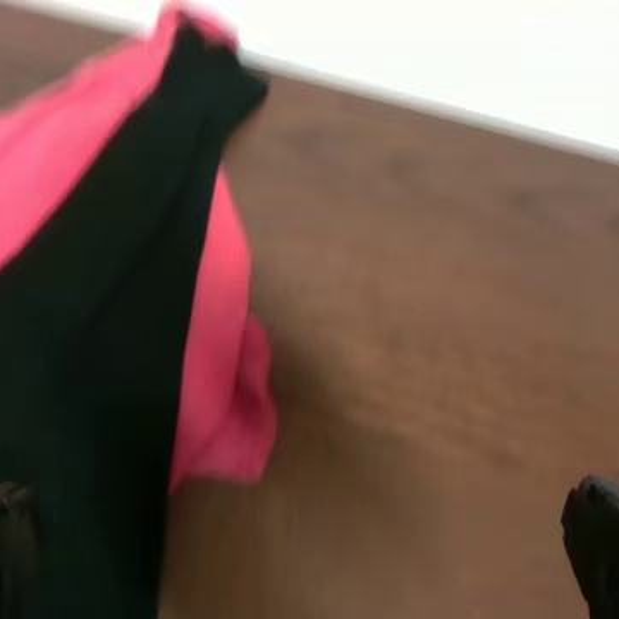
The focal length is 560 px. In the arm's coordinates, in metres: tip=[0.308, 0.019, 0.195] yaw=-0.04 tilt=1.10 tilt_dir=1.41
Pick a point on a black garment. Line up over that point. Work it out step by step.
Black garment: at (28, 396)
Going straight down, the gripper lands: below the picture
Error right in the picture ≈ -0.101 m
Error up in the picture ≈ 0.102 m
Picture right, in the arm's axes = (cos(yaw), sin(yaw)) = (cos(-0.04), sin(-0.04)) = (0.999, -0.040)
Picture up, in the arm's axes = (-sin(yaw), cos(yaw)) = (0.040, 0.999)
Move = error right × picture right + error up × picture up = -0.101 × (0.999, -0.040) + 0.102 × (0.040, 0.999) = (-0.097, 0.106) m
Target = tip + move = (0.308, 0.019) + (-0.097, 0.106) = (0.211, 0.125) m
Distance to move = √((-0.097)² + 0.106²) = 0.144 m
Lined up already (within 0.02 m)? 0.144 ≥ 0.02, so no
